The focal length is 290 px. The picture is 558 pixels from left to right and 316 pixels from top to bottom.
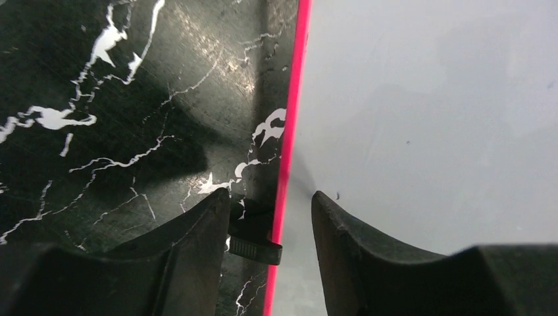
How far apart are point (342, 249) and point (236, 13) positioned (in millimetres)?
116

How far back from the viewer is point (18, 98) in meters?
0.111

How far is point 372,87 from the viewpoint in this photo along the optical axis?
171 mm

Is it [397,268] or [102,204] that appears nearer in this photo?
[397,268]

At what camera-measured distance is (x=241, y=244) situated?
0.173 m

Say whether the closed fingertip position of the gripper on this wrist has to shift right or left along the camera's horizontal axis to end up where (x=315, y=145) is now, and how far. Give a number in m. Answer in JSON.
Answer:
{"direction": "right", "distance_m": 0.028}

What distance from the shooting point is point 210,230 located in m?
0.102

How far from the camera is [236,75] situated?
0.484 feet

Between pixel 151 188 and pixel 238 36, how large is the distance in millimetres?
90

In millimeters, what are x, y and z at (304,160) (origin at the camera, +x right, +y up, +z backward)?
(19, 0, -179)

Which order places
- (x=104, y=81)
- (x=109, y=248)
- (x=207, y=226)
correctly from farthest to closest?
(x=109, y=248)
(x=104, y=81)
(x=207, y=226)

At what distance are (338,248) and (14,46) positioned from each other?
137 millimetres

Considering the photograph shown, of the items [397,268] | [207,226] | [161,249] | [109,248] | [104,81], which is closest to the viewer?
[397,268]

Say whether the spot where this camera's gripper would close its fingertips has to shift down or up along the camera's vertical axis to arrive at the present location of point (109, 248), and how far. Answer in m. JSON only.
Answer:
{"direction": "down", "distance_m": 0.030}

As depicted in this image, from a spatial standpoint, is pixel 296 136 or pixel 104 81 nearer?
pixel 104 81

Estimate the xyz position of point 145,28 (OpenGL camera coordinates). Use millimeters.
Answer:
(-55, 57, -121)

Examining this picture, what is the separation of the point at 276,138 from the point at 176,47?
0.075 metres

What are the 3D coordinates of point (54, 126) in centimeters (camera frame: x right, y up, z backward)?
(-9.4, 1.5, -12.0)

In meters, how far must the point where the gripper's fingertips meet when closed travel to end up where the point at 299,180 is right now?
0.039

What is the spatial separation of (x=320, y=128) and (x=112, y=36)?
116mm

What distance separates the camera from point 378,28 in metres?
0.157

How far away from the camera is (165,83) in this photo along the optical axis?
5.27 inches

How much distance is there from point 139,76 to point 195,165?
5.3cm

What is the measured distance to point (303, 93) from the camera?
164mm

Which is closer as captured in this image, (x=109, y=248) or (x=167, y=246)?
(x=167, y=246)

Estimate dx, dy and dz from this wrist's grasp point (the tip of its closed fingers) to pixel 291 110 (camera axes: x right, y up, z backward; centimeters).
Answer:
(1.2, 4.5, -0.7)

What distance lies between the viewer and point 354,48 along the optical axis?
16.1 cm
